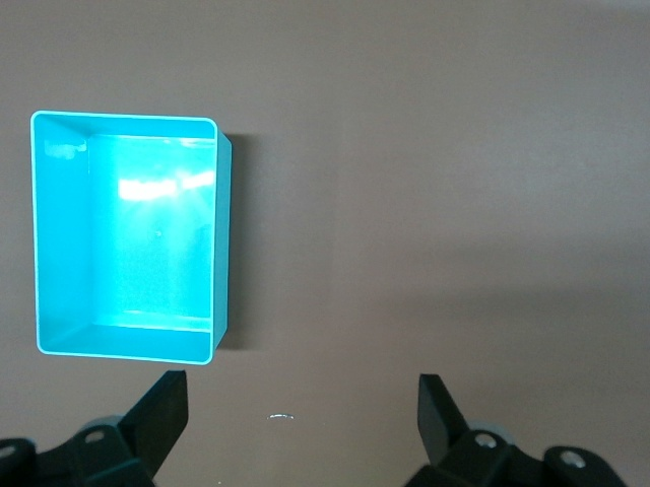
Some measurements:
Prompt: How far apart, point to point, are the point at (230, 209) and the point at (145, 315)?
a. 38.8 cm b. 21.8 cm
Response: b.

Prompt: What's the 3D distance the point at (613, 28) to the point at (251, 232)?
a. 130.5 cm b. 27.7 cm c. 283.4 cm d. 60.1 cm
Response: d.

Prompt: I'm checking: the point at (415, 317) further than 27 cm from the camera?
a. Yes b. No
Response: a.

Prompt: Less than 29 cm between the lens and the point at (251, 232)?
a. No b. Yes
Response: a.

Prompt: From this vantage point, how far off is the point at (619, 29)?
a. 55.8 cm b. 78.2 cm
Response: a.

Prompt: Can you tell how far the point at (16, 216) is from the camera?
a. 124.5 cm b. 521.4 cm c. 254.8 cm d. 60.8 cm
Response: d.

